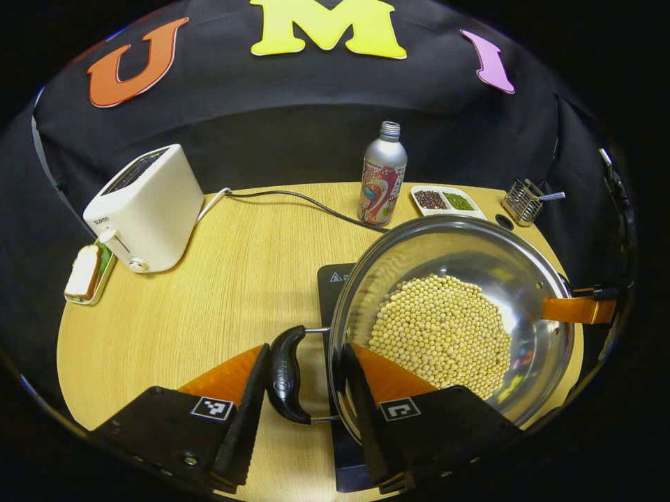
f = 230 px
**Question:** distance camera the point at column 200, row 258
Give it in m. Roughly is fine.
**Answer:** 0.30 meters.

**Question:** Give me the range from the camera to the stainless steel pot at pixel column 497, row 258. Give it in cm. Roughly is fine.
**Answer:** 20 centimeters.

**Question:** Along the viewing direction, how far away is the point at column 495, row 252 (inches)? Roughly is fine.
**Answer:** 8 inches.

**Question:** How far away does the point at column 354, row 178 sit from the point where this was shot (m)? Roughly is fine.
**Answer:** 0.54 meters.

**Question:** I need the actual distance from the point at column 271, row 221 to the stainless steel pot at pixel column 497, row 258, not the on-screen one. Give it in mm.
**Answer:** 334 millimeters.

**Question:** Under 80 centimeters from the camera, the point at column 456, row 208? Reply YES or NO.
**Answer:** YES.

